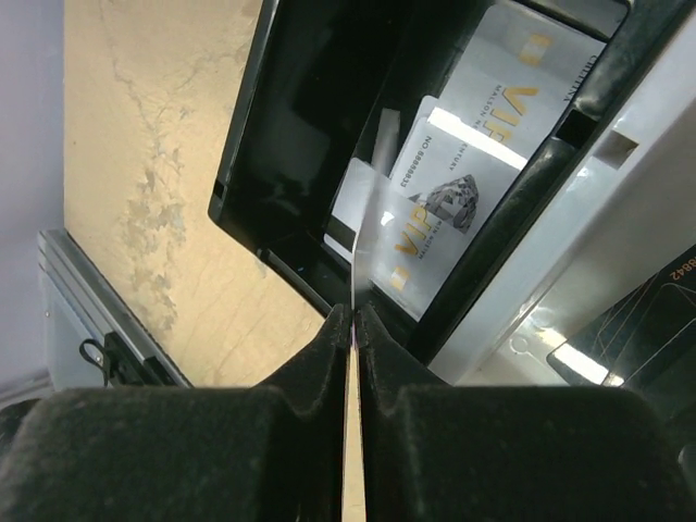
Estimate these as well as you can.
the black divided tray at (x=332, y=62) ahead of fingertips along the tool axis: 9 cm.
